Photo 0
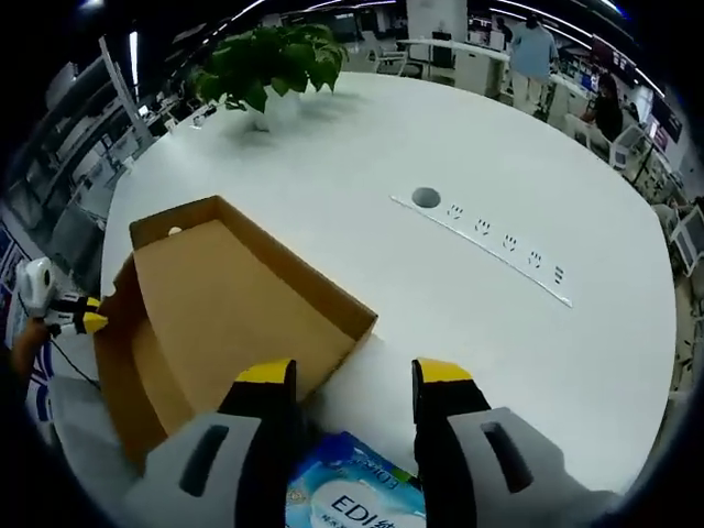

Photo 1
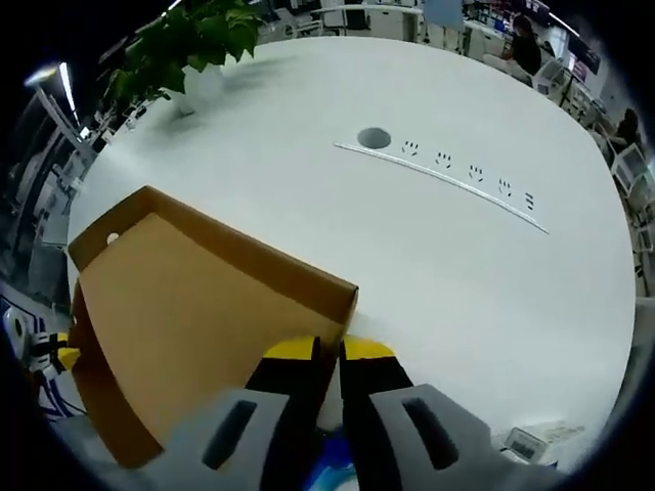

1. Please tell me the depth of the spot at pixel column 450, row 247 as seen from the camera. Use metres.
0.171
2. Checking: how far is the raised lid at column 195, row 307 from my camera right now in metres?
0.162
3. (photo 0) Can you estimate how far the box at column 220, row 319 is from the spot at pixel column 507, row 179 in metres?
0.437
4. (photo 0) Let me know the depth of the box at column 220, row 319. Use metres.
0.184
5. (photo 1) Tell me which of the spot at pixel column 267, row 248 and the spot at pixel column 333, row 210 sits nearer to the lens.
spot at pixel column 267, row 248
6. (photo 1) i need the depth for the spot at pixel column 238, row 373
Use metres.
0.130
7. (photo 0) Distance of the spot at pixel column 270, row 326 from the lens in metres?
0.197
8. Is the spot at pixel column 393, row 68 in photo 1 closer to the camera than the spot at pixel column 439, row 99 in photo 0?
yes
